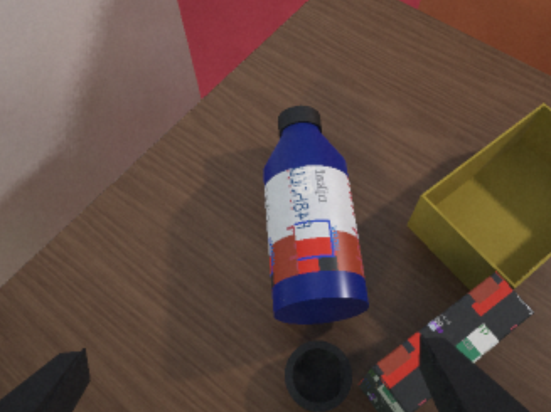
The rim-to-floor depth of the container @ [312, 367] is 1.3 centimetres.
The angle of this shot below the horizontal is 63°.
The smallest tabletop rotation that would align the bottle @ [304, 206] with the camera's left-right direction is 86°.
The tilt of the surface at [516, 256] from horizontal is 0°.
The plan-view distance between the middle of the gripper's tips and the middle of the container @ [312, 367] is 3.4 centimetres.
